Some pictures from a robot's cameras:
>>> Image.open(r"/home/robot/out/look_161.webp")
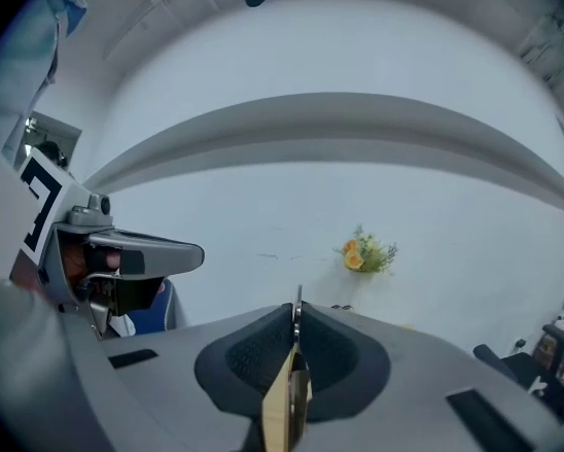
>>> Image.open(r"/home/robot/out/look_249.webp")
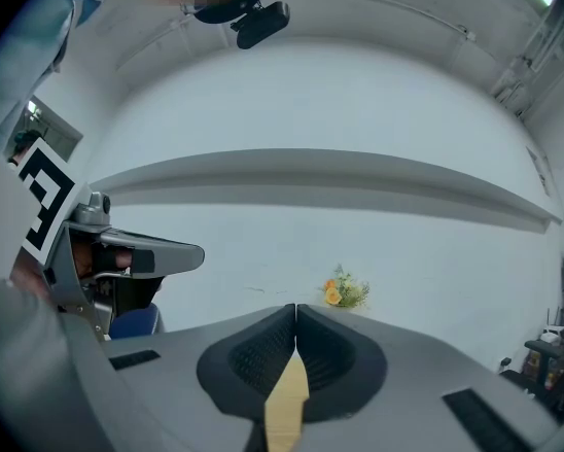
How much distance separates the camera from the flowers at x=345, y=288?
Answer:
roughly 40.7cm
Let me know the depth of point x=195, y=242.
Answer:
roughly 67.0cm
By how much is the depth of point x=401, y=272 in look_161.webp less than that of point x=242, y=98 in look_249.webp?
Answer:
20.0cm
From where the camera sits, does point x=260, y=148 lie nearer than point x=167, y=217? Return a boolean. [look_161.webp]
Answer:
true
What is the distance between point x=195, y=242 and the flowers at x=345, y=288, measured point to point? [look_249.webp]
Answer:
roughly 64.6cm
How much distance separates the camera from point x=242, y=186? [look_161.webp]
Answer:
roughly 60.5cm
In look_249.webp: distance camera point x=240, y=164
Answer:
roughly 64.7cm
